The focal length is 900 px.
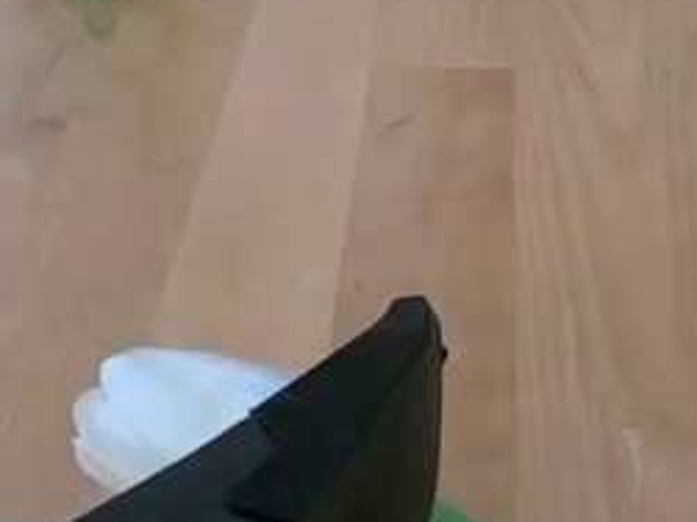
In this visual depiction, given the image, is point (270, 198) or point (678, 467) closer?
point (678, 467)

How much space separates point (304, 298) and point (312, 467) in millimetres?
180

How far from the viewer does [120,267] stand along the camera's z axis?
26.4 centimetres

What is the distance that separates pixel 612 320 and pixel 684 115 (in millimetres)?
88

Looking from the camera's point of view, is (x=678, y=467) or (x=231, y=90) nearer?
(x=678, y=467)

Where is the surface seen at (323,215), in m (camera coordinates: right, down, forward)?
(-0.006, -0.014, 0.268)

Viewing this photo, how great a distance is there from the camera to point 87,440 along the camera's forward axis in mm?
174

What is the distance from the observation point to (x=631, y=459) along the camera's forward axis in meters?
0.208

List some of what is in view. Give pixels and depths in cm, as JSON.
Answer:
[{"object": "white bud", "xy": [179, 420], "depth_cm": 16.8}]

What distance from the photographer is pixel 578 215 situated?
25.7cm

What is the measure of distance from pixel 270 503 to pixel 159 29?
0.293 meters

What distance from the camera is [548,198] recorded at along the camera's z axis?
0.263 meters

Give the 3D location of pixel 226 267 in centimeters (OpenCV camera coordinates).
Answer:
(-3.2, 0.1, 26.0)

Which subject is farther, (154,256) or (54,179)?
(54,179)

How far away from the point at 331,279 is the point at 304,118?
0.068 meters

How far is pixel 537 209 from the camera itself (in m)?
0.261

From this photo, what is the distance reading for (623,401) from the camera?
218 mm

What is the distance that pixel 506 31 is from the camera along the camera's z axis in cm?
31.6
